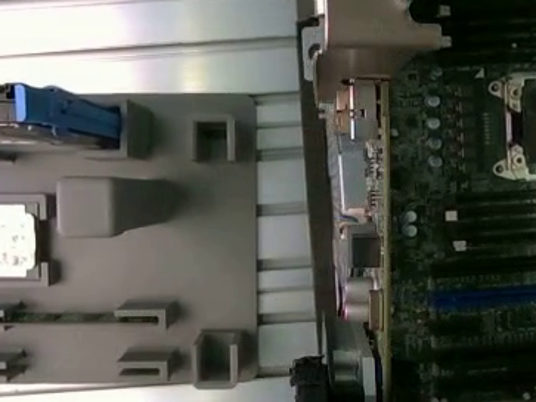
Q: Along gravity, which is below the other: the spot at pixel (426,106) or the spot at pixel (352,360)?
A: the spot at pixel (426,106)
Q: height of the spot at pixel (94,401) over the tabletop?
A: 0.0 centimetres
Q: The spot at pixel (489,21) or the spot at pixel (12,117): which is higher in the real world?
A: the spot at pixel (12,117)
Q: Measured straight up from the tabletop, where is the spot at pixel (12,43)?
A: 0.0 centimetres
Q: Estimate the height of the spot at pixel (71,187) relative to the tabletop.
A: 14.4 centimetres
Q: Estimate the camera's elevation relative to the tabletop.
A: 41.7 centimetres
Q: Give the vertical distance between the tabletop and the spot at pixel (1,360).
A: 3.0 centimetres
